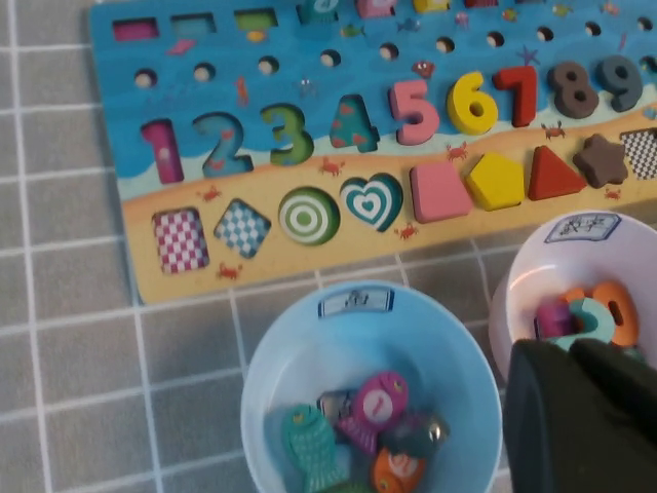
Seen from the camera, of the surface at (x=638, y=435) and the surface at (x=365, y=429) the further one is the surface at (x=365, y=429).
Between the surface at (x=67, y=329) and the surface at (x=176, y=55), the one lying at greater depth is the surface at (x=176, y=55).
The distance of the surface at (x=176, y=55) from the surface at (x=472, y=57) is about 20.2cm.
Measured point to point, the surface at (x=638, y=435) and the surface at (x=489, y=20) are 43.1cm apart.
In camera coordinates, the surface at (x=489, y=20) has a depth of 45.6cm.
